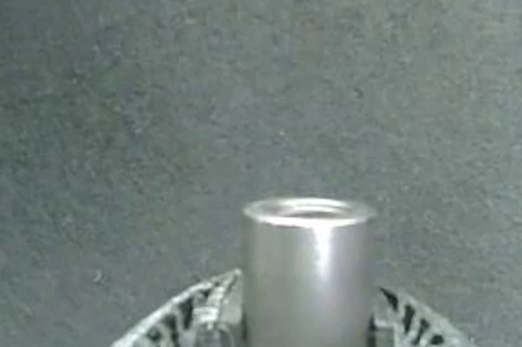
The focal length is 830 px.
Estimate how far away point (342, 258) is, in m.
0.120
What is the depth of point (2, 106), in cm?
27.8
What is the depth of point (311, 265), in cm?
11.9
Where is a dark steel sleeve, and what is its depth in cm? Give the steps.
Location: (309, 333)
Edges: (247, 337), (371, 337)
Apparent size = 371 - 247 = 124 px
Physical size: about 1.8 cm
Depth = focal length * physical size / apparent size = 830 * 1.8 / 124 = 12.0 cm
